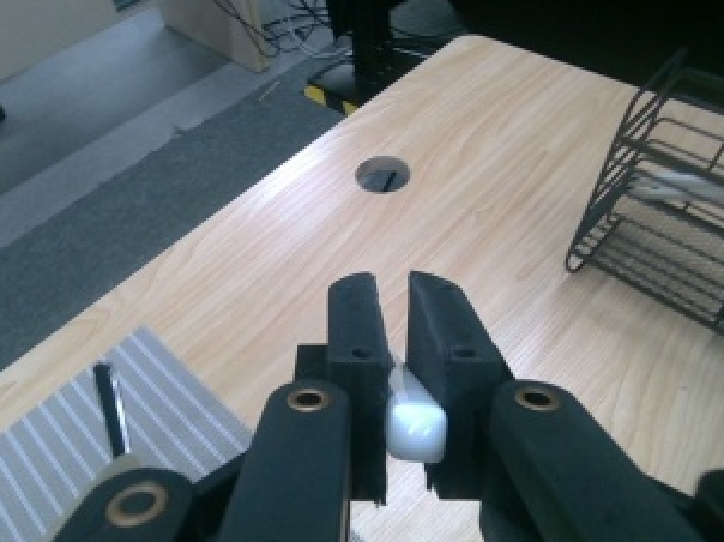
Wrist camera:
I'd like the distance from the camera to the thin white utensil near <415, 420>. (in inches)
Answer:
Looks like 3.1 in.
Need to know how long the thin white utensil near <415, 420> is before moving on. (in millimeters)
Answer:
I'd guess 13 mm.
